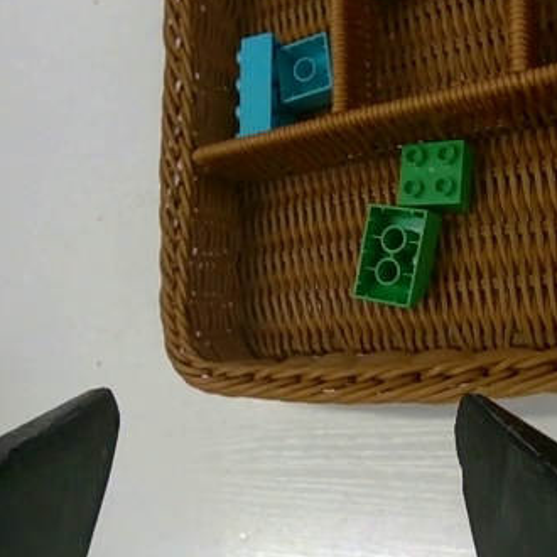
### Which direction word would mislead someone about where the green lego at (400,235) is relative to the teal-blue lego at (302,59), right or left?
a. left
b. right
a

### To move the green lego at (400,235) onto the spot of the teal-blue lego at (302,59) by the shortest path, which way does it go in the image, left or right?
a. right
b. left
b

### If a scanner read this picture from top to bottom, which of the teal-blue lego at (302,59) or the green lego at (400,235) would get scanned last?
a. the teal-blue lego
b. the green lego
b

